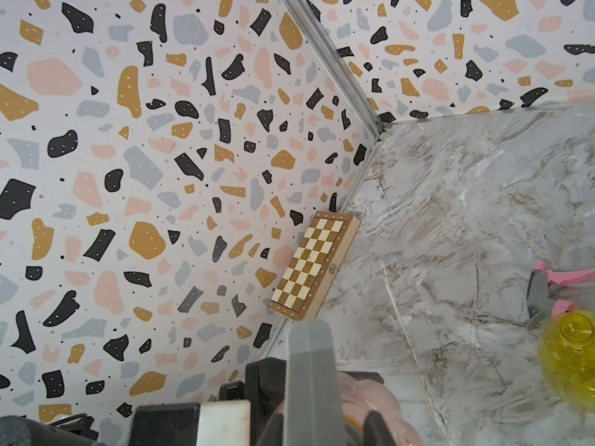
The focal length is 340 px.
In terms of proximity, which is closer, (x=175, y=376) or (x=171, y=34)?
(x=171, y=34)

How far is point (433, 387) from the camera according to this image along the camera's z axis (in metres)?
0.453

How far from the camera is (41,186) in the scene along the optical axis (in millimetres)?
549

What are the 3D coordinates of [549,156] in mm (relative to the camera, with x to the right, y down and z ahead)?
(411, -101, 523)

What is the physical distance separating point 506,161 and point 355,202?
1.062 ft

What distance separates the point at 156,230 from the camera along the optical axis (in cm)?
64.5

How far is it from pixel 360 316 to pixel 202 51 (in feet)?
1.771

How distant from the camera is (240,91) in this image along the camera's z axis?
0.708m

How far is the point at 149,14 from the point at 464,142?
61.0cm

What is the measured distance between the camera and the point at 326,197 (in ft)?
2.833

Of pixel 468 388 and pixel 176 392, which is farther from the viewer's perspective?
pixel 176 392

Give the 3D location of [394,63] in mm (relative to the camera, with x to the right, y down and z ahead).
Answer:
(213, -320, 731)

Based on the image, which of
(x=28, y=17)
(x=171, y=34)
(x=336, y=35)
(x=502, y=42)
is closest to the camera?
(x=28, y=17)

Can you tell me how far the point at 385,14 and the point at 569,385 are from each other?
0.632 meters

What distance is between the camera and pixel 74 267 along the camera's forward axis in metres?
0.579

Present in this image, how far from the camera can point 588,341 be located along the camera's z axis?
0.895ft

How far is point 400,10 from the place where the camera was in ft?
2.059

